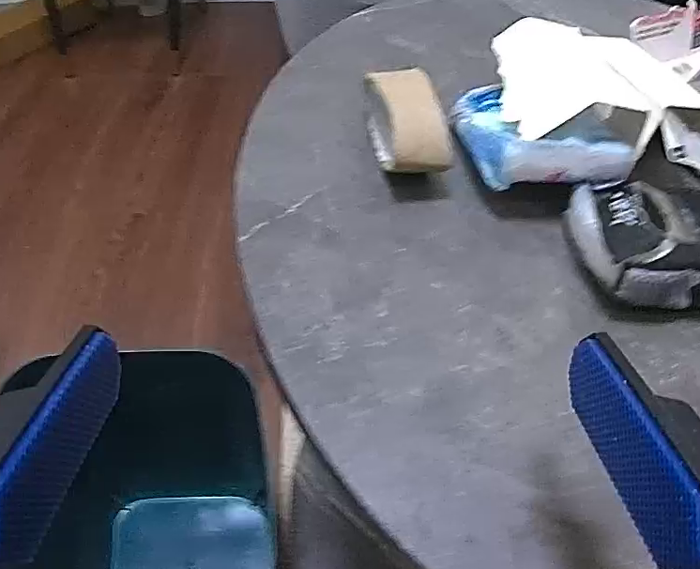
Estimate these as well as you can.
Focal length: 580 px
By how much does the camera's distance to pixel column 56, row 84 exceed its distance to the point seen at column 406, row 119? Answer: 1.049 m.
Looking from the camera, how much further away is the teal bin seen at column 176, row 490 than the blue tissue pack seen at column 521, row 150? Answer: 0.440 m.
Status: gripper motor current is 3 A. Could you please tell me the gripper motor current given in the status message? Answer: 3 A
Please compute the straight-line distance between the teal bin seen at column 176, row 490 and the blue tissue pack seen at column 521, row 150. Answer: 0.590 m.
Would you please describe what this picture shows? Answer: Two blue gripper fingers frame a view of a grey table holding a tan roll, a blue and white packet, some white paper and a black and grey item, with a dark teal bin beside it and a reddish-brown wooden floor beyond.
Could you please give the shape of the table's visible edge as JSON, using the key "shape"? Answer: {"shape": "curved"}
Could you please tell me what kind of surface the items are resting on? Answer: A grey tabletop
